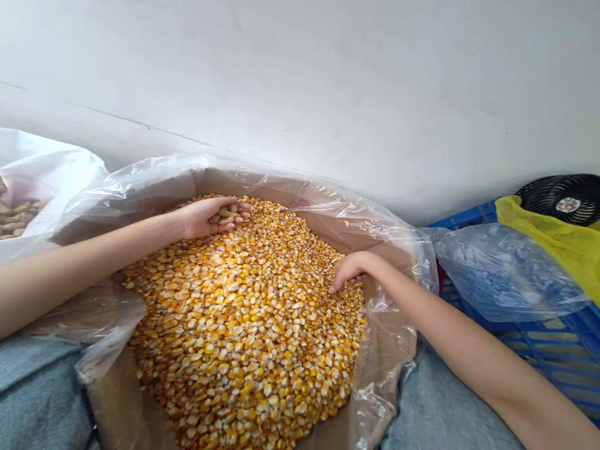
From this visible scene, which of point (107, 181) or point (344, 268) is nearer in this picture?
point (107, 181)

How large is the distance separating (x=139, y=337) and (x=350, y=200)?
403mm

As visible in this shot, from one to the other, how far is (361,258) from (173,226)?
0.267 meters

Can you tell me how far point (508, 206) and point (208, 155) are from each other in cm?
51.7

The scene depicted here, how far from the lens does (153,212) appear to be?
259mm

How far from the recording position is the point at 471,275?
36.3 cm

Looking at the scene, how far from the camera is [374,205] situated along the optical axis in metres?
0.393

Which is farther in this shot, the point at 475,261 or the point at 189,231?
the point at 475,261

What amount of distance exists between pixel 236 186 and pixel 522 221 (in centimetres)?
47.7

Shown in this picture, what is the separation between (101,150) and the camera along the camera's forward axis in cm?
34.0

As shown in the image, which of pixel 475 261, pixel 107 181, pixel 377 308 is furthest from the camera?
pixel 475 261

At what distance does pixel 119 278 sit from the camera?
24.1 cm

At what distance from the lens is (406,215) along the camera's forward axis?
0.514 m

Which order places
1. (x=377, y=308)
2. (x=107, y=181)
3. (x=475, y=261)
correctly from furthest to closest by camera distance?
1. (x=475, y=261)
2. (x=377, y=308)
3. (x=107, y=181)

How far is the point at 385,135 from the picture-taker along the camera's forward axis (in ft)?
1.537

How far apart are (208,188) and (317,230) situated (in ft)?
0.883

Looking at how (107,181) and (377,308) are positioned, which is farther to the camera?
(377,308)

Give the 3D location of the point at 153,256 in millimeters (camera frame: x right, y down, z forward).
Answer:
(-204, 58, 267)

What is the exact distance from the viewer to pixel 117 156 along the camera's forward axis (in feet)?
1.164

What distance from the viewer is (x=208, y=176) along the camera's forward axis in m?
0.296

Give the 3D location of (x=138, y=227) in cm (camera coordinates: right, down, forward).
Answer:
(-17.3, 0.4, 20.5)

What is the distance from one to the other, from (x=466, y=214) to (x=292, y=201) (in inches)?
15.07

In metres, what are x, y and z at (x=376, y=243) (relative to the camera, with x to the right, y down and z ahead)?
(0.174, 0.057, 0.454)
